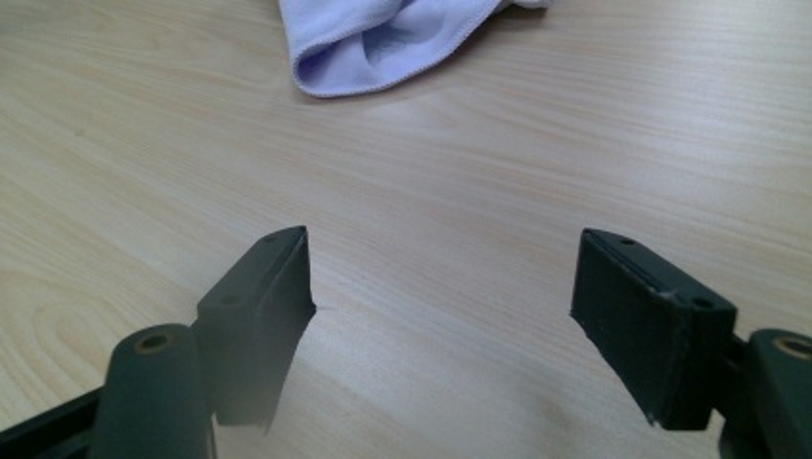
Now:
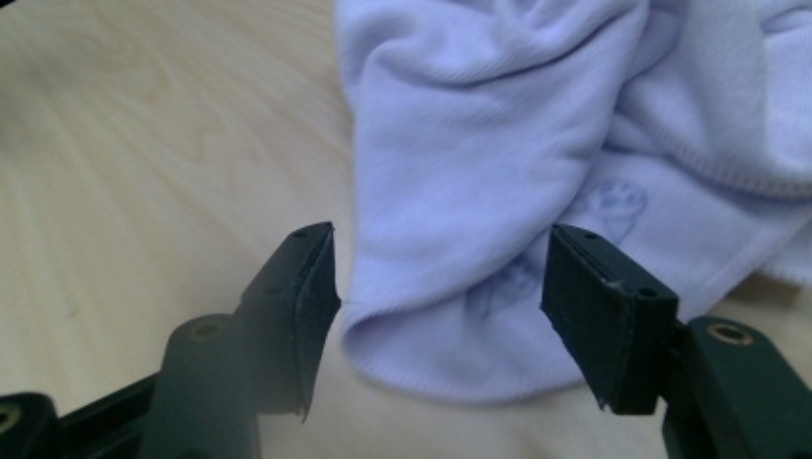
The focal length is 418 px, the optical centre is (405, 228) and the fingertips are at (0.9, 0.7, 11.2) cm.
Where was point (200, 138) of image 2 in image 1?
[153, 38]
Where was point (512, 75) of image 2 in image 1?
out of view
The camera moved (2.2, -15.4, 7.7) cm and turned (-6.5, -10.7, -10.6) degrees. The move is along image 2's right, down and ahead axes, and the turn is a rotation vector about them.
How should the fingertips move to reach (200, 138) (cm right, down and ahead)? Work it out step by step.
Same point in image 1: (153, 38)
Lens distortion: small
Corrected for the turn = (153, 38) rotated by (6.5, 10.7, 10.6) degrees = (279, -40)
Parallax in y = -40 − 138 = -178 px
Pixels from centre = -40 − 228 = -268 px
Depth = (focal length × move down − pixels from centre × move ahead) / parallax = (418 × (-15.4) − (-268) × 7.7) / (-178) = (-6437.2 − (-2063.6)) / (-178) = -4373.6 / (-178) = 24.6 cm
Right of the camera ≈ -12.2 cm
Down from the camera ≈ -5.4 cm
From the fingertips = (right, down, depth) − fingertips = (-12.2, -5.4, 24.6) − (0.9, 0.7, 11.2) = (-13.1, -6.1, 13.4) cm
Between the fingers? no
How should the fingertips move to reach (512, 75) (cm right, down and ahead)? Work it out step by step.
Same point in image 1: out of view, so can't triangulate
Depth by eye ≈ 16.3 cm
Right of the camera = (x − centre x) × depth / focal length = (512 − 405) × 16.3 / 418 = 4.2 cm
Down from the camera = (y − centre y) × depth / focal length = (75 − 228) × 16.3 / 418 = -6.0 cm
From the fingertips = (right, down, depth) − fingertips = (4.2, -6.0, 16.3) − (0.9, 0.7, 11.2) = (3.3, -6.7, 5.1) cm
Between the fingers? no
